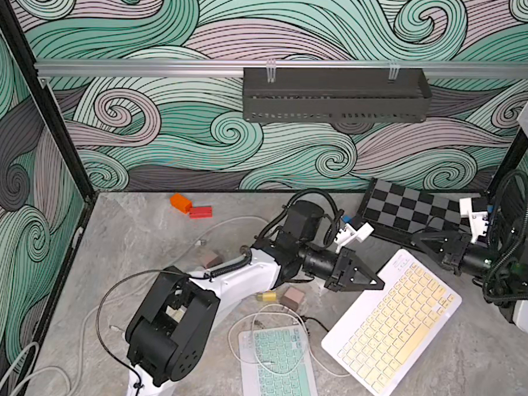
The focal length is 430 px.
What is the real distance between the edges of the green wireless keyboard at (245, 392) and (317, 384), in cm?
14.8
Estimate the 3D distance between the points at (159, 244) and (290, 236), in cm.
48.2
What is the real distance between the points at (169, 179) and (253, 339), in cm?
55.0
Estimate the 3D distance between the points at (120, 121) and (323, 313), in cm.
70.2
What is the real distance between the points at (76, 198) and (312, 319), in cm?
76.2
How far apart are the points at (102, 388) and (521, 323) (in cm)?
78.0
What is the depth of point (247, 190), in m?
1.28
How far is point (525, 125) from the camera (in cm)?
98.1
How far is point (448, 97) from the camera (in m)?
1.06
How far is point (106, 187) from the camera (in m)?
1.28
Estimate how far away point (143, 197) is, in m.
1.23
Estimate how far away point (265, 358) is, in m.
0.92
